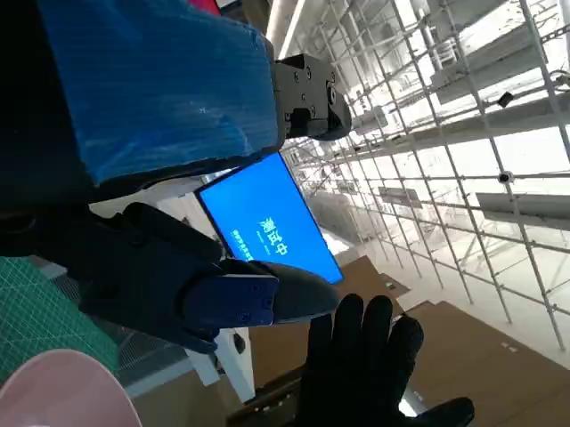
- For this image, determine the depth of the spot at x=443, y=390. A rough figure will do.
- Approximately 232 centimetres.
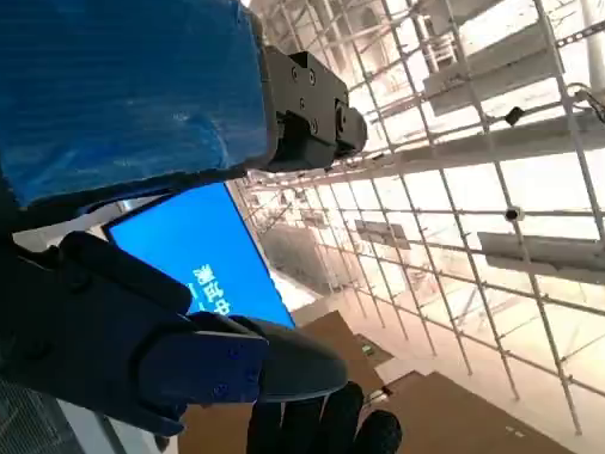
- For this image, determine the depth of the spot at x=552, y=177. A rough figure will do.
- Approximately 279 centimetres.
